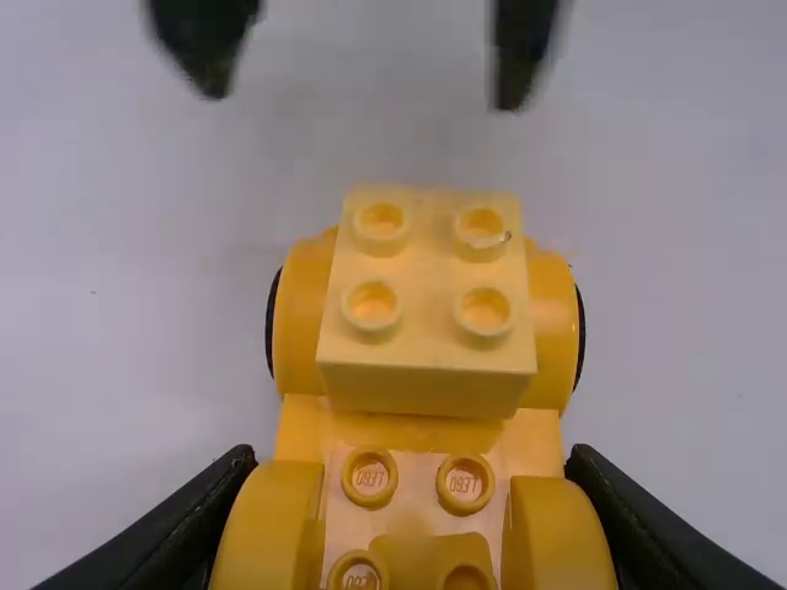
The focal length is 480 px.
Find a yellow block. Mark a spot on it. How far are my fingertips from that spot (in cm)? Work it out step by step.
Where the fingertips would meet: pixel (406, 473), depth ≈ 9.5 cm
Yellow block: pixel (427, 326), depth ≈ 7.2 cm
Ahead = object depth − fingertip depth = 7.2 − 9.5 = -2.3 cm
Right of the fingertips ≈ 0.3 cm
Down from the fingertips ≈ -3.0 cm
Total distance = √(ahead² + right² + down²) = √((-2.3)² + 0.3² + (-3.0)²) = 3.8 cm
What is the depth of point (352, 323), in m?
0.069
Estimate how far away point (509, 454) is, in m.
0.085
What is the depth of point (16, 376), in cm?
11.2
